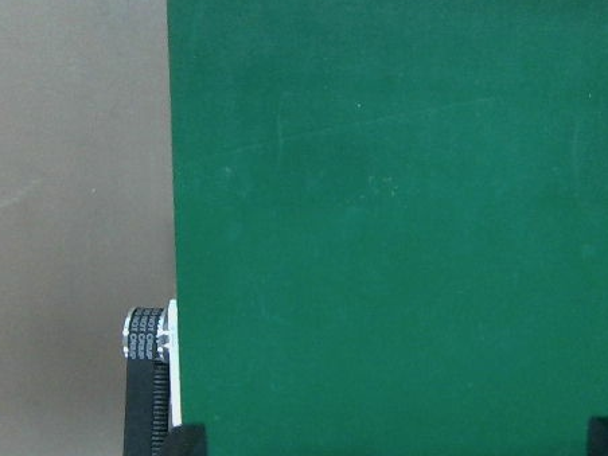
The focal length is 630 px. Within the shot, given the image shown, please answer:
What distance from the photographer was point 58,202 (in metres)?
0.271

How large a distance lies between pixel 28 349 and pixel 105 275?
0.048 m

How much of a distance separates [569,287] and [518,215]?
0.029 m

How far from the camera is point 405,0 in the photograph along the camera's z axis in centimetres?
18.1

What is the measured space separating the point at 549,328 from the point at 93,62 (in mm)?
202

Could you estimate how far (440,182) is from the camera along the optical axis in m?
0.191

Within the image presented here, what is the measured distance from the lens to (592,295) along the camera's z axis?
193mm

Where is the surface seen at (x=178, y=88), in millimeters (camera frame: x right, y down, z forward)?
(-37, -42, 188)

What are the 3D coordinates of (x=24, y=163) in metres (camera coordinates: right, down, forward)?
(-0.116, -0.027, 0.268)

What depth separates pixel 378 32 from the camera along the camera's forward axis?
0.602 feet

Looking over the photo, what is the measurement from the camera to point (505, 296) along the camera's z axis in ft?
0.643

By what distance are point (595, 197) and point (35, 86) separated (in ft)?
0.716

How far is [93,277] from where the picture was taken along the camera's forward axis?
27.6 centimetres

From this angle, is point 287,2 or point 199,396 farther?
point 199,396

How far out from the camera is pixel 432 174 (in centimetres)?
19.0

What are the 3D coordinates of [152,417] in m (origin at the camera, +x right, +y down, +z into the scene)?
(-0.053, 0.066, 0.225)

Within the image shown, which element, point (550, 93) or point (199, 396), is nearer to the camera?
point (550, 93)

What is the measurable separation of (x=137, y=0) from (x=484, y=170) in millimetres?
157

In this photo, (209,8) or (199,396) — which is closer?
(209,8)

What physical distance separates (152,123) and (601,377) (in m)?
0.194

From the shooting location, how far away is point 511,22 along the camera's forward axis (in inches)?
7.11
